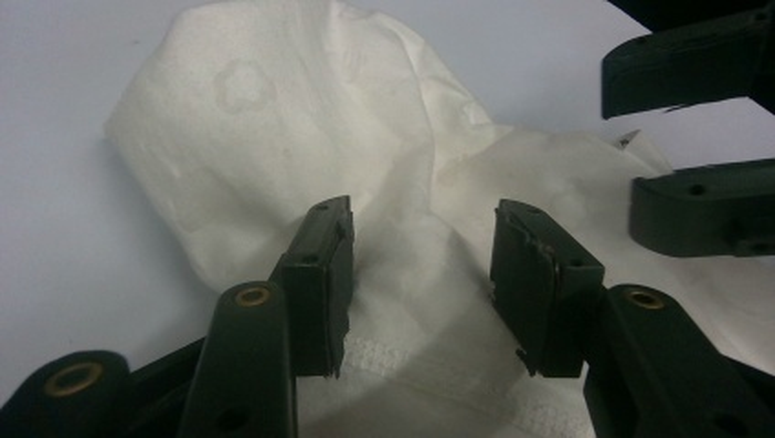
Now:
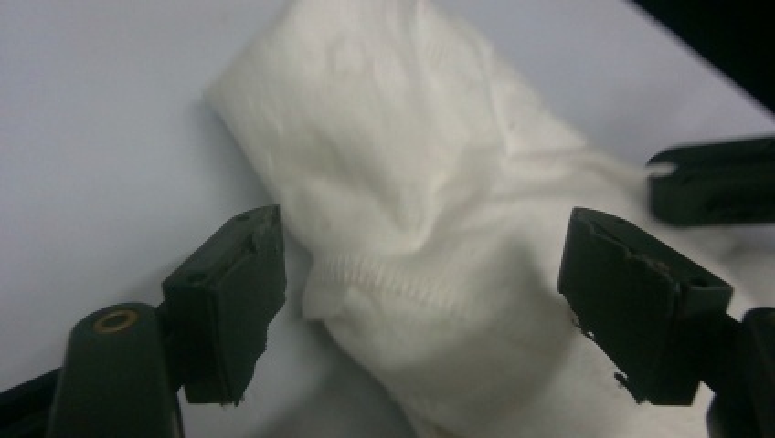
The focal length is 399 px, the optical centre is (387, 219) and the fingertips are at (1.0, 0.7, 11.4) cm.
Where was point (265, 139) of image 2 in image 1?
[163, 184]
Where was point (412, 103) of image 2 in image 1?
[323, 123]
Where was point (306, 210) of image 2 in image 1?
[213, 257]
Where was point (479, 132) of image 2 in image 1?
[410, 139]
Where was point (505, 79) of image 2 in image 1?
[436, 76]
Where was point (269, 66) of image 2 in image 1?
[155, 104]
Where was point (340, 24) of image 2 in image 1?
[230, 47]
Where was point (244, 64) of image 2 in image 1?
[130, 104]
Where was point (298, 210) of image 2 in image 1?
[206, 257]
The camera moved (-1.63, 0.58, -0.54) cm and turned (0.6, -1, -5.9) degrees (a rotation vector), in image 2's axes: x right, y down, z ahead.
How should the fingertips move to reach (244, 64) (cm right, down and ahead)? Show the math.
Same point in image 1: (130, 104)
Lens distortion: small
With the camera's turn undone = (130, 104) rotated by (-0.6, 1, 5.9) degrees = (153, 85)
Disparity in x = 153 - 244 = -91 px
Pixels from centre = 153 - 387 = -234 px
Depth = (focal length * move right - pixels from centre * move ahead) / disparity = (399 * (-1.63) - (-234) * (-0.54)) / (-91) = (-650.37 - 126.36) / (-91) = -776.73 / (-91) = 8.5 cm
Right of the camera = (x - centre x) * depth / focal length = (244 - 387) * 8.5 / 399 = -3.0 cm
Down from the camera = (y - centre y) * depth / focal length = (64 - 219) * 8.5 / 399 = -3.3 cm
Offset = (right, down, depth) - fingertips = (-3.0, -3.3, 8.5) - (1.0, 0.7, 11.4) = (-4.0, -4.0, -2.9) cm
Between the fingers? no
